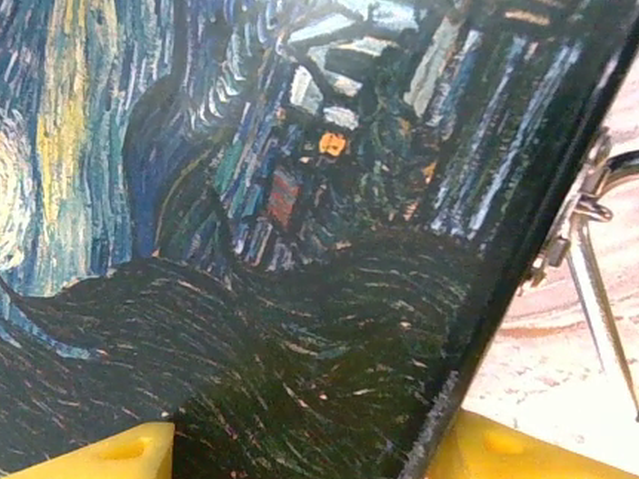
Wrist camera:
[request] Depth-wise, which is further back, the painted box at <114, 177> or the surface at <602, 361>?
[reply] The surface at <602, 361>
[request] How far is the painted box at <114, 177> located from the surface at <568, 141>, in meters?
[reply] 0.064 meters
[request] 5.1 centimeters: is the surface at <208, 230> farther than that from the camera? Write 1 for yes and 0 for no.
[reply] 1
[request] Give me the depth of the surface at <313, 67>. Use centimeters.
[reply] 7.4 centimeters
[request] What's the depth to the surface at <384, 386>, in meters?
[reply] 0.076 meters
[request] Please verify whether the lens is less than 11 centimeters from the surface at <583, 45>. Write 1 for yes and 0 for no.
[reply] 1
